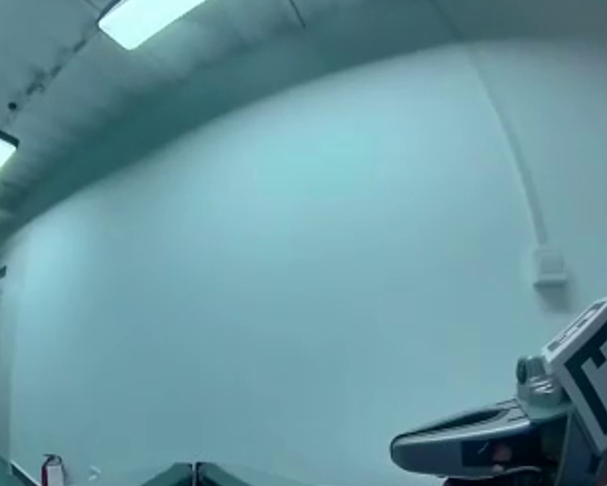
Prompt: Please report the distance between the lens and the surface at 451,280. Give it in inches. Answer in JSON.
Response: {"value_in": 34.9}

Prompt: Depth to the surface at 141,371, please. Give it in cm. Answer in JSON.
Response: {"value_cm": 109.2}

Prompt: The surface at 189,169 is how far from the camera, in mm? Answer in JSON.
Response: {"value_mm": 1390}

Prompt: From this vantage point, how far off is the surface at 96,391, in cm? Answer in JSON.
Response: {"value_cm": 113.7}

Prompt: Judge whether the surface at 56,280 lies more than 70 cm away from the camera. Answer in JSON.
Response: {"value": true}

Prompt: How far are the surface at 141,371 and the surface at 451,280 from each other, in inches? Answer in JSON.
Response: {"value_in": 47.9}

